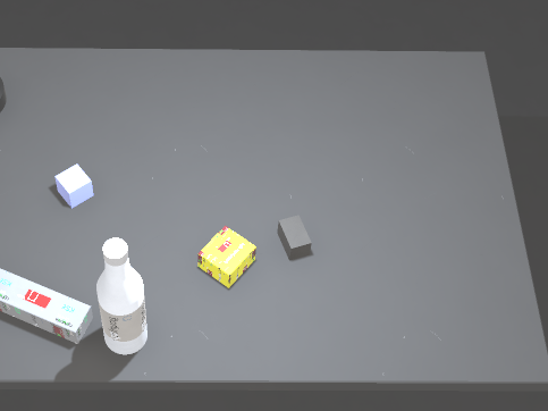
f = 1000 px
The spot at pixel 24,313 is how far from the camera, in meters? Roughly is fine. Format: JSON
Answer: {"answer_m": 1.4}
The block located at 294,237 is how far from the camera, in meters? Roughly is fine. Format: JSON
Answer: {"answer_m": 1.4}
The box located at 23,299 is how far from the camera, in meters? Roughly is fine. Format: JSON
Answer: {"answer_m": 1.4}
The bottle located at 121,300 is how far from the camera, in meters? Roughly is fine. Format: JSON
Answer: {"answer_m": 1.2}
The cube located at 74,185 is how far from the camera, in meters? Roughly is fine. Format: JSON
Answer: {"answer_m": 1.5}
